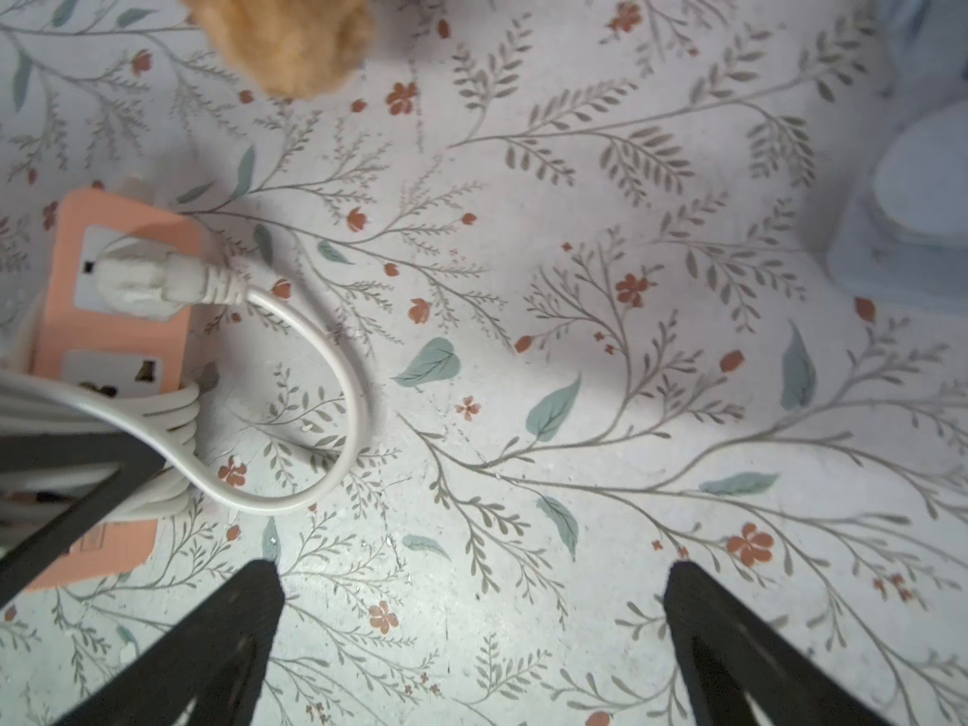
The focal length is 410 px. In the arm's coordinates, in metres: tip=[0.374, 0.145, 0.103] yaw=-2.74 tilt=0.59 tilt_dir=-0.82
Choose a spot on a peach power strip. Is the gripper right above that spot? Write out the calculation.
Peach power strip: at (120, 354)
Where the gripper would land: (519, 493)
Error right in the picture ≈ -0.177 m
Error up in the picture ≈ 0.057 m
Picture right, in the arm's axes = (cos(yaw), sin(yaw)) = (cos(-2.74), sin(-2.74)) = (-0.920, -0.391)
Picture up, in the arm's axes = (-sin(yaw), cos(yaw)) = (0.391, -0.920)
Move = error right × picture right + error up × picture up = -0.177 × (-0.920, -0.391) + 0.057 × (0.391, -0.920) = (0.185, 0.017) m
Goal = tip + move = (0.374, 0.145) + (0.185, 0.017) = (0.559, 0.162) m
Length of the move = √(0.185² + 0.017²) = 0.186 m
Lined up (within 0.02 m)? 0.186 ≥ 0.02, so no
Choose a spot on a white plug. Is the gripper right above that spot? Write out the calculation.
White plug: at (148, 281)
Where the gripper would land: (519, 493)
Error right in the picture ≈ -0.159 m
Error up in the picture ≈ 0.087 m
Picture right, in the arm's axes = (cos(yaw), sin(yaw)) = (cos(-2.74), sin(-2.74)) = (-0.920, -0.391)
Picture up, in the arm's axes = (-sin(yaw), cos(yaw)) = (0.391, -0.920)
Move = error right × picture right + error up × picture up = -0.159 × (-0.920, -0.391) + 0.087 × (0.391, -0.920) = (0.180, -0.018) m
Goal = tip + move = (0.374, 0.145) + (0.180, -0.018) = (0.554, 0.127) m
Length of the move = √(0.180² + (-0.018)²) = 0.181 m
Lined up (within 0.02 m)? 0.181 ≥ 0.02, so no
